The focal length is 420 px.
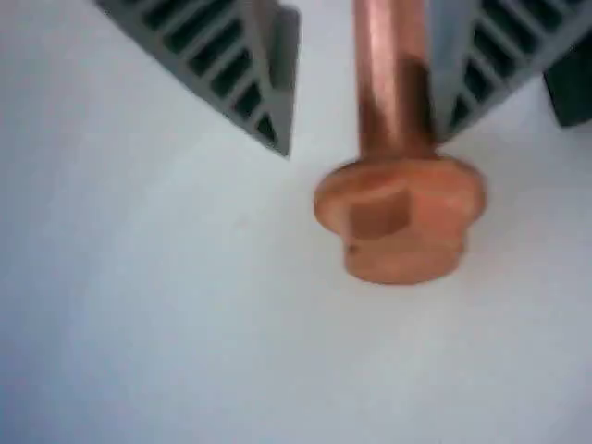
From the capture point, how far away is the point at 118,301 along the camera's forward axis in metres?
0.139

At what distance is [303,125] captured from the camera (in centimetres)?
13.2

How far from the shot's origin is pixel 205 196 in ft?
0.436

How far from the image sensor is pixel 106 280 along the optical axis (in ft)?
0.446

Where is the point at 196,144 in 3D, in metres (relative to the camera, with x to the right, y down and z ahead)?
(-0.030, -0.024, 0.128)

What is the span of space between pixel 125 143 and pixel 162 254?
0.036 metres

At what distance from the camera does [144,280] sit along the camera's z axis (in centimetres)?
13.8

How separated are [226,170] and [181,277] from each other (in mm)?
39

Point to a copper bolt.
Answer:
(400, 217)

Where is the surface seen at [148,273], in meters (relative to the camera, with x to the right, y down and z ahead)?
(-0.048, 0.017, 0.137)

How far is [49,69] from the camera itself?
0.117 m

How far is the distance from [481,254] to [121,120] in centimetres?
13.1

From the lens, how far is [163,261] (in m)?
0.137

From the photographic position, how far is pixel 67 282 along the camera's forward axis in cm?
13.5

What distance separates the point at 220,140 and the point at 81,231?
5.2cm
